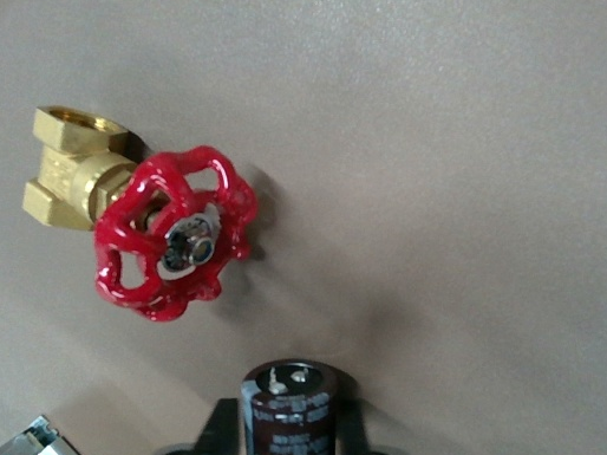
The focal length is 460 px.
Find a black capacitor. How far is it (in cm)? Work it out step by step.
Pixel: (292, 453)
Edge pixels: (246, 444), (334, 444)
Size in pixels = 334 - 246 = 88 px
Real size ~ 2.7 cm
Distance = focal length * real size / size in pixels = 460 * 2.7 / 88 = 14.1 cm
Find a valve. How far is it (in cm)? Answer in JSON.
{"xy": [170, 234], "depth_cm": 11.8}
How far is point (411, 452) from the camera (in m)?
0.16
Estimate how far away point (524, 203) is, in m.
0.13
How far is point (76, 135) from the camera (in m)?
0.14
